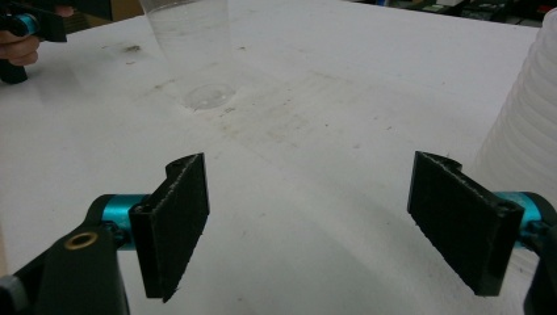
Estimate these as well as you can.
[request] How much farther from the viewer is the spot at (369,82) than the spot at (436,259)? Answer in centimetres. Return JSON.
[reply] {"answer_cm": 12.9}
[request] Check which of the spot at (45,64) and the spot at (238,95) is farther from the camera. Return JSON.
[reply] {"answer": "spot at (45,64)"}
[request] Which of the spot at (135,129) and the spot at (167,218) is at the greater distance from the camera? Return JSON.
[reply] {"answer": "spot at (135,129)"}
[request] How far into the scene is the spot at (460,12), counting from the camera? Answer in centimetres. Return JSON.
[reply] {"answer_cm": 142.6}
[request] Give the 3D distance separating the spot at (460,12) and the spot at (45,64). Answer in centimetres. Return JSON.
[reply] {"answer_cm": 173.3}
